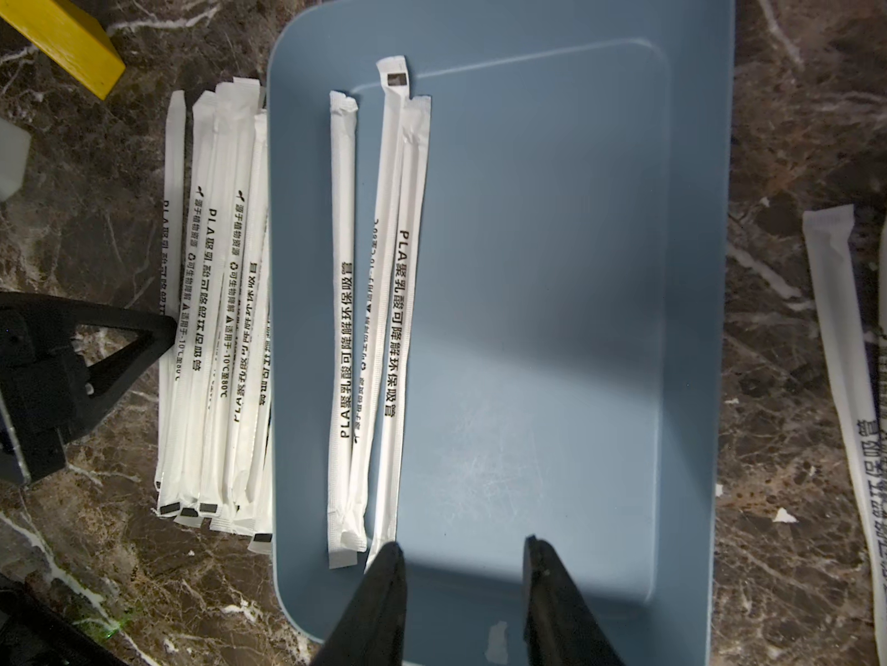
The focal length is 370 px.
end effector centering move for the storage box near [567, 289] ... 1.9 inches to the right, 1.2 inches up
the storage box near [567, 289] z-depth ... 6.9 inches
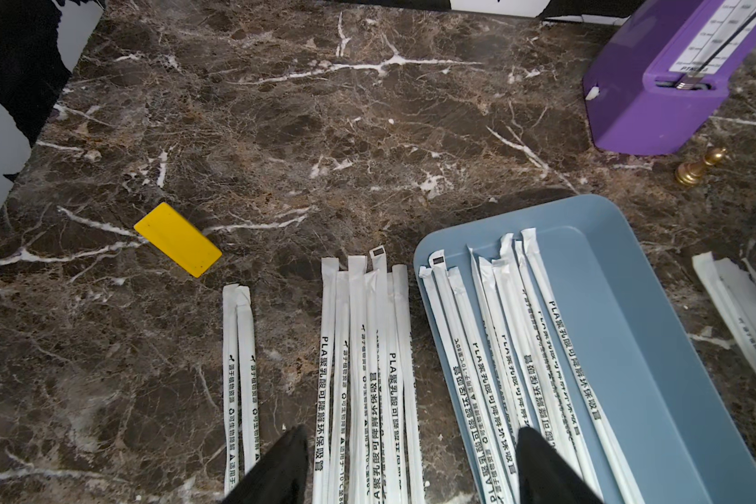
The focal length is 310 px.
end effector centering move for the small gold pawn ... 11.7 inches to the right, 1.2 inches up
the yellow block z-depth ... 10.1 inches
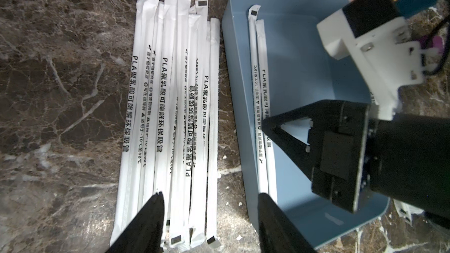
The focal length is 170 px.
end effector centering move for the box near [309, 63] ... 5.9 inches to the right, 1.1 inches up
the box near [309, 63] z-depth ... 9.6 inches
